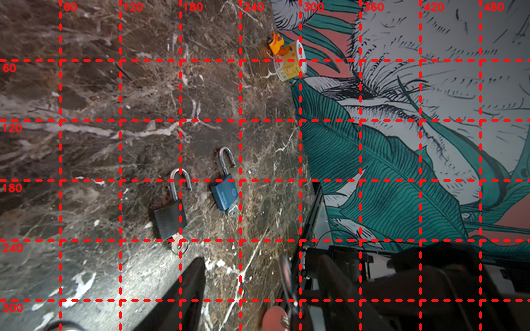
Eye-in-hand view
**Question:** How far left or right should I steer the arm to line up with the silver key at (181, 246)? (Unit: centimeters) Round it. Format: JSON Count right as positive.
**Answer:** {"right_cm": -8}

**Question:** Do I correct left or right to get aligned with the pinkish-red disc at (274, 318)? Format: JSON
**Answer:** {"estimate": "right"}

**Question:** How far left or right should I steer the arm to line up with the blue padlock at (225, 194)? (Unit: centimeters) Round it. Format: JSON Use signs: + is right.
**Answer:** {"right_cm": -4}

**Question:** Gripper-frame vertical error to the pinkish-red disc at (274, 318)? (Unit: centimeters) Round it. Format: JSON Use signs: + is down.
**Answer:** {"down_cm": 26}

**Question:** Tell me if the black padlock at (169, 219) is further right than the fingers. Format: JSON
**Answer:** {"estimate": false}

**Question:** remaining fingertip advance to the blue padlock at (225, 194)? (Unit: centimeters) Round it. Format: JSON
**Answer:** {"estimate_cm": 14}

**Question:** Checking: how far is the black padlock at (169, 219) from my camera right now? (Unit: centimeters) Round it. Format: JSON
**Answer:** {"estimate_cm": 18}

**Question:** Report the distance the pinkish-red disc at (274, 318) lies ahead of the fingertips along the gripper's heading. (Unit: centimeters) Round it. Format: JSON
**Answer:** {"estimate_cm": 10}

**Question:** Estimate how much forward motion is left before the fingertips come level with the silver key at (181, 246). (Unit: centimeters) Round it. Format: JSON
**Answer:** {"estimate_cm": 8}

